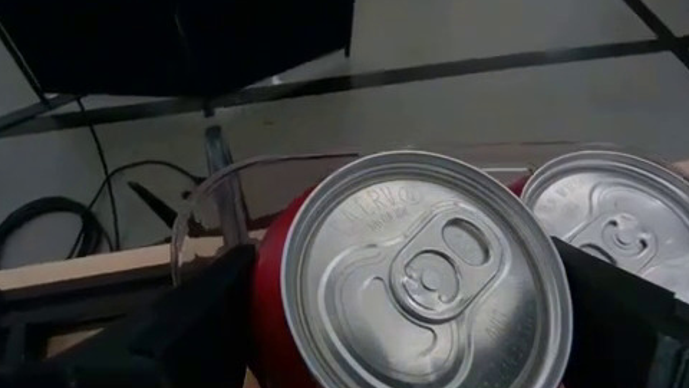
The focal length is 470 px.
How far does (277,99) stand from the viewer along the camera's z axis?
1423 millimetres

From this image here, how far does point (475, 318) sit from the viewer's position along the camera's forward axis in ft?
0.277

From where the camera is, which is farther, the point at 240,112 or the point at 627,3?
the point at 627,3

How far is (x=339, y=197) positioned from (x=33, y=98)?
1.666 m

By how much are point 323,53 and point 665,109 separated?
3.431 ft

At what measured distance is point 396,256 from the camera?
87 millimetres

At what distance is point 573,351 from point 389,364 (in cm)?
3.5

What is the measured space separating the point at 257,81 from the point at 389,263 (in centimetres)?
142.8

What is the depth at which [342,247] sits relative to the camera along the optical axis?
0.087m

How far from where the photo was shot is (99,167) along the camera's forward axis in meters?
1.286

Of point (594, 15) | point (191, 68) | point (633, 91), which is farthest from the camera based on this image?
point (594, 15)

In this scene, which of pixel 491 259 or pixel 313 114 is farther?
pixel 313 114

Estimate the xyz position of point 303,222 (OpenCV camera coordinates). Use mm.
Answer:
(-7, 5, 85)

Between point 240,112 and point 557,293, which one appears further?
point 240,112

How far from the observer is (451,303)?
0.084m

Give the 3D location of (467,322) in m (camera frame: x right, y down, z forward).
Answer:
(0.022, 0.023, 0.084)

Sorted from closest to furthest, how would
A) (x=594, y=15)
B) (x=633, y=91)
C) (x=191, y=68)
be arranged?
(x=191, y=68), (x=633, y=91), (x=594, y=15)

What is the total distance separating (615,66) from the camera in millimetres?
1483

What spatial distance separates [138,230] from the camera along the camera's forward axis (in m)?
1.176

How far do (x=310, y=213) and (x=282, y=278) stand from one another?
0.013 meters

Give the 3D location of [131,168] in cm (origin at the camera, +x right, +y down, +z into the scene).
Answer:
(-59.5, -7.1, 128.9)

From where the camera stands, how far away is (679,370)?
2.45 inches

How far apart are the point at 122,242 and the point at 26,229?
25.3 centimetres
